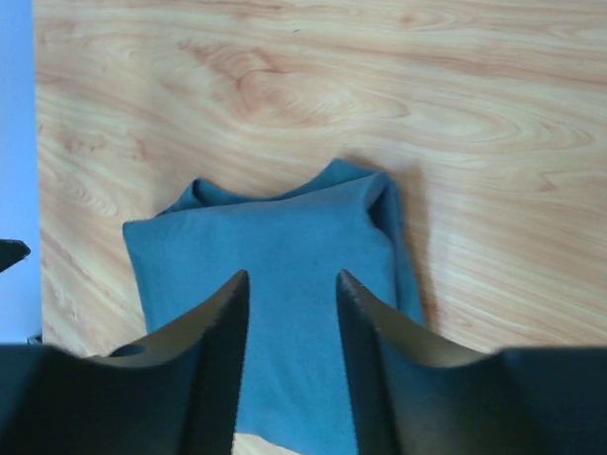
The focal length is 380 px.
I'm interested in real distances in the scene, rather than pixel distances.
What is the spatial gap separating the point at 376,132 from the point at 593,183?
12.0 cm

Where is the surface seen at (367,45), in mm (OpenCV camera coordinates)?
(41, -116, 243)

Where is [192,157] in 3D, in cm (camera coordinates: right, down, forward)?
(-10.6, -6.6, 36.3)

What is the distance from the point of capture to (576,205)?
0.629ft

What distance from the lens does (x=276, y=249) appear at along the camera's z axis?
0.892 ft

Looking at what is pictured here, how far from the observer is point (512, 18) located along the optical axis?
7.68 inches

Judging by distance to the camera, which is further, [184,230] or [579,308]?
[184,230]

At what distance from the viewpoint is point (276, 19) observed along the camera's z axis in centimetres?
28.2

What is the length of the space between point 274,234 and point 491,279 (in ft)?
0.456

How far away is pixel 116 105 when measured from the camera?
1.408ft

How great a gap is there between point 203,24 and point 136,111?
132 mm

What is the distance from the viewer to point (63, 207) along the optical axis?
55.4 centimetres

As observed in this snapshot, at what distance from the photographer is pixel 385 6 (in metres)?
0.233

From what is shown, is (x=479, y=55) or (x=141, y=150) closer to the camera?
(x=479, y=55)

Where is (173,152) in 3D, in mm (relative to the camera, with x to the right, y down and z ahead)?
(-130, -74, 379)

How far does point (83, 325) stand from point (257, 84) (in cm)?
48.7

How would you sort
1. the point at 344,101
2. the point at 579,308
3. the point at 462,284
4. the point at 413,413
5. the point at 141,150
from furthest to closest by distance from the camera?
the point at 141,150
the point at 344,101
the point at 462,284
the point at 579,308
the point at 413,413

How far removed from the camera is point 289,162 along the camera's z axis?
29.5 cm

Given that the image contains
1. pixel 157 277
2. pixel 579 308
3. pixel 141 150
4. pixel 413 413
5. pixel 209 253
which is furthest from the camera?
pixel 141 150

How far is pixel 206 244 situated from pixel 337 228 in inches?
5.44

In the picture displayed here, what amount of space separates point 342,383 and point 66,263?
20.01 inches

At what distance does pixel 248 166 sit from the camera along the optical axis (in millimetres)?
321

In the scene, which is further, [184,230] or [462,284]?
[184,230]
